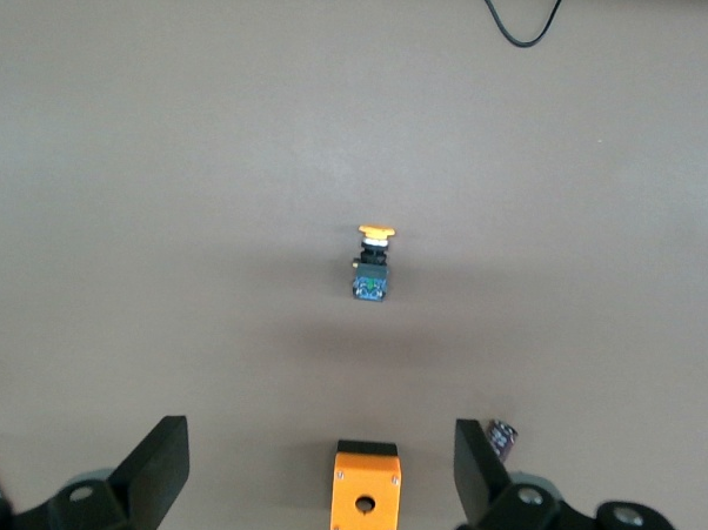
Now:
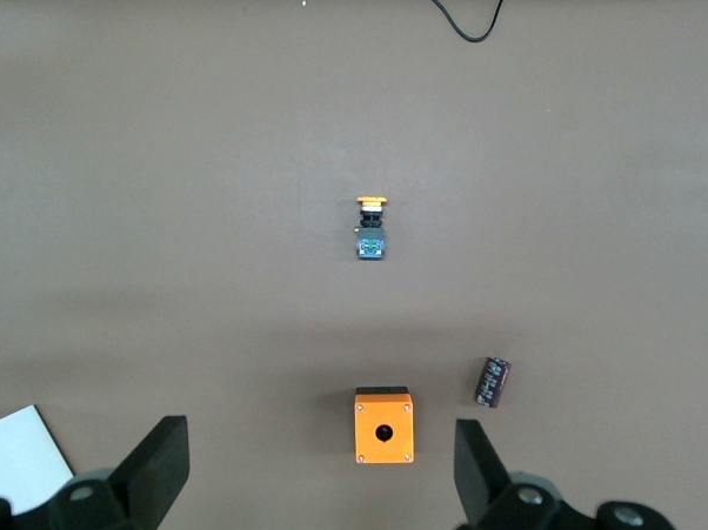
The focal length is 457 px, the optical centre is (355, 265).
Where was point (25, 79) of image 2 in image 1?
out of view
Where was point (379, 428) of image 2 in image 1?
[360, 498]
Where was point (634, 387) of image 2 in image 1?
[652, 467]
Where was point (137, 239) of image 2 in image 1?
[93, 247]
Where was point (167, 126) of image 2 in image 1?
[136, 114]
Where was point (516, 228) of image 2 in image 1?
[543, 277]
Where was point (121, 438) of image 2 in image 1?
[64, 471]
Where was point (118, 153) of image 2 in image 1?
[74, 141]
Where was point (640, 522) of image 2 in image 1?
on the gripper
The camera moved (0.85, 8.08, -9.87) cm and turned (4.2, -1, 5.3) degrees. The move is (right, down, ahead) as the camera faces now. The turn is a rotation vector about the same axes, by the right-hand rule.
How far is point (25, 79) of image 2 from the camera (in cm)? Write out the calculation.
In image 1: out of view, so can't triangulate
Estimated depth: about 61.1 cm
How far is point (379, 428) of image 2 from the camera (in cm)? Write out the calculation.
In image 1: (360, 498)
Lens distortion: small
Corrected for the turn = (360, 498) rotated by (-4.2, 1, -5.3) degrees = (392, 540)
Shift in y = 540 - 428 = 112 px
Pixels from centre = 540 - 265 = 275 px
Depth = (focal length * move down - pixels from centre * move ahead) / shift = (457 * 8.08 - 275 * (-9.87)) / 112 = (3692.56 - (-2714.25)) / 112 = 6406.81 / 112 = 57.2 cm
